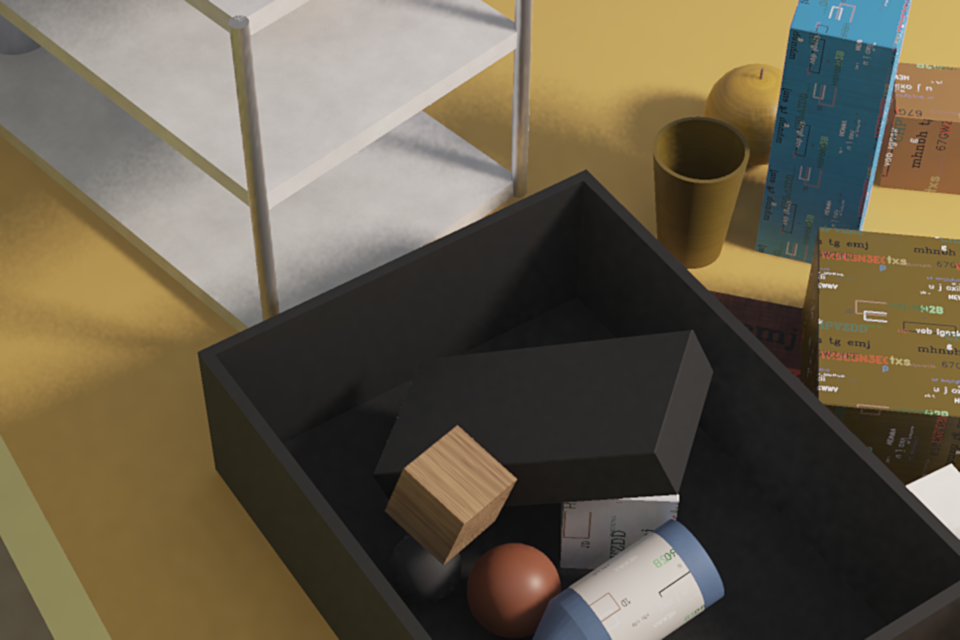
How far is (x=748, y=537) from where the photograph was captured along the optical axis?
129.6cm

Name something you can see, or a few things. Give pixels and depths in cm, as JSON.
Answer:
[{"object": "cup", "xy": [693, 202], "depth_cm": 140.0}, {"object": "box", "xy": [829, 120], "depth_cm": 136.1}]

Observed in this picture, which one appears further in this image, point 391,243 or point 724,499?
point 391,243

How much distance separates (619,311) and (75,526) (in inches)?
15.67

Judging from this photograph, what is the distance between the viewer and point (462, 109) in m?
1.58

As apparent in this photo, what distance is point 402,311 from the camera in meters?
1.33

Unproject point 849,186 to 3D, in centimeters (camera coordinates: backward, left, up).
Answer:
(-139.8, -26.0, 9.4)

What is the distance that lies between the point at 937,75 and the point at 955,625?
0.50 metres

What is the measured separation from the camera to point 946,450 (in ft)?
4.18

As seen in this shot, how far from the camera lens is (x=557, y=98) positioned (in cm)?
158.6

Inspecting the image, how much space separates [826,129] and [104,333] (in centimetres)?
52.7

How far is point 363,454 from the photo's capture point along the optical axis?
1340 mm

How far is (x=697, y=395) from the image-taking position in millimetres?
1222

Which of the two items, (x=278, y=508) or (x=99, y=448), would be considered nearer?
(x=278, y=508)

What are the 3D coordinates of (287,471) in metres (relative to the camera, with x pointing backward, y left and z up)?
(-1.183, 0.115, -0.090)

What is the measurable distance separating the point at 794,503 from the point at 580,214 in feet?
0.82

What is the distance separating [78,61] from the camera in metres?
1.37

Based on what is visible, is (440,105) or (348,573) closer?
(348,573)
